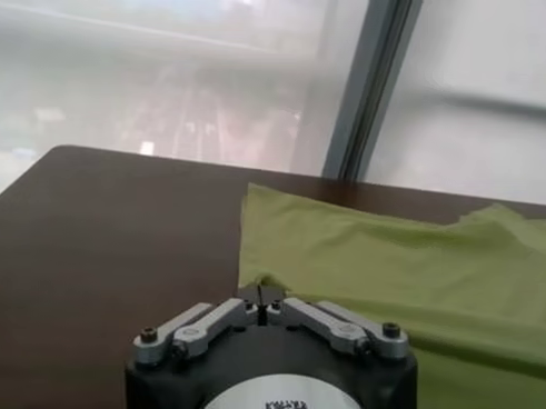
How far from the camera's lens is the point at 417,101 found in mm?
757

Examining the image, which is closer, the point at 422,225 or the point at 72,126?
the point at 422,225

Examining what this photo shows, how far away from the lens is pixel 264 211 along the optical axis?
484 mm

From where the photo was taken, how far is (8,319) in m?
0.265

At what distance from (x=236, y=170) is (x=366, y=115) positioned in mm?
315

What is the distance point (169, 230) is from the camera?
40.8cm

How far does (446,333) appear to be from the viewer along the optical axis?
1.132ft

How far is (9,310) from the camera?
273mm

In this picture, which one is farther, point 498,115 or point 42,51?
point 498,115

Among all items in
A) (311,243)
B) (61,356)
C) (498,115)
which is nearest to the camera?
(61,356)

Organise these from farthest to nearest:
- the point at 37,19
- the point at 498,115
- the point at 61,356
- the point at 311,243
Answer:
the point at 498,115
the point at 37,19
the point at 311,243
the point at 61,356

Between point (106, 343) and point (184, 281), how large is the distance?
9.3cm

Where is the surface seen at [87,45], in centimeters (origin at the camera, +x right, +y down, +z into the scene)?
(-31.7, -27.2, 59.8)

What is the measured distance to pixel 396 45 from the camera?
0.693m

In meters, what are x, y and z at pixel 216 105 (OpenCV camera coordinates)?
(-0.108, -0.188, 0.687)

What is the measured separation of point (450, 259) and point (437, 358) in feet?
0.587

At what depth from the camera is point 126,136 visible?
0.680 metres

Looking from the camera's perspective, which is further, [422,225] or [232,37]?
[232,37]

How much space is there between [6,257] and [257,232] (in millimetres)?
258

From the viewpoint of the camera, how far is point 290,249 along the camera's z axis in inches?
16.59

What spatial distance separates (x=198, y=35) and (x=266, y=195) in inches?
12.64

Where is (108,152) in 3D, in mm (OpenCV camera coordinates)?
(-260, -81, 557)

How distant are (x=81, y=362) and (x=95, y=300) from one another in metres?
0.062
